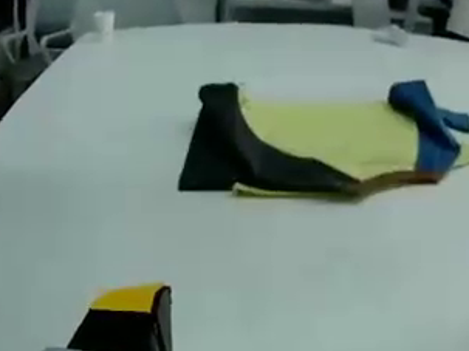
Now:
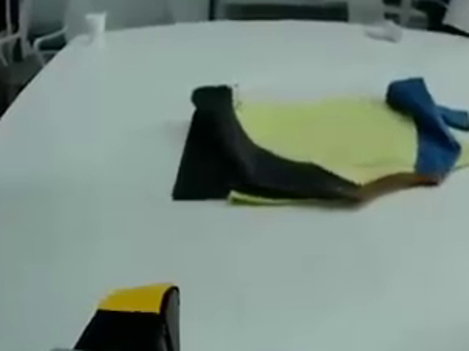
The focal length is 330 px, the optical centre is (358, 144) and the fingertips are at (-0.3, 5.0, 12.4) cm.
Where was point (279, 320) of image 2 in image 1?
[278, 309]
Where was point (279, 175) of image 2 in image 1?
[283, 170]
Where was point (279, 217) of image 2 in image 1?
[282, 210]
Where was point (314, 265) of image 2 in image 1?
[315, 256]
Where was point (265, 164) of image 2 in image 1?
[269, 159]
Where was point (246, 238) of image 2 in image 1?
[249, 229]
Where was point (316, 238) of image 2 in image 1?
[317, 231]
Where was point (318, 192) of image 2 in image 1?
[320, 186]
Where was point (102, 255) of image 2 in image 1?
[106, 244]
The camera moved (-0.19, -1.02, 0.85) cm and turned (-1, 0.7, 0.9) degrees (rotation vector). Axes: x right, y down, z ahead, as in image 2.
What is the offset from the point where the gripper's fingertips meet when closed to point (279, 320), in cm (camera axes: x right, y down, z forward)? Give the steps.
In image 1: (278, 309)
Lens distortion: too large to triangulate
Depth by eye ~ 21.4 cm
Right of the camera ~ -5.8 cm
Down from the camera ~ 13.1 cm
From the fingertips = (right, down, depth) - fingertips = (-5.8, 13.1, 21.4) - (-0.3, 5.0, 12.4) = (-5.5, 8.1, 9.0) cm
Between the fingers? no
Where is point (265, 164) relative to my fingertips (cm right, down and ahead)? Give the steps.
In image 1: (269, 159)
Lens distortion: small
Without the rotation = (269, 159) rotated by (1, -0.7, -0.9) degrees = (265, 155)
Disparity in y = 155 - 164 = -9 px, too small to triangulate
Depth by eye ~ 35.5 cm
Right of the camera ~ -10.3 cm
Down from the camera ~ 2.3 cm
From the fingertips = (right, down, depth) - fingertips = (-10.3, 2.3, 35.5) - (-0.3, 5.0, 12.4) = (-10.0, -2.7, 23.1) cm
Between the fingers? no
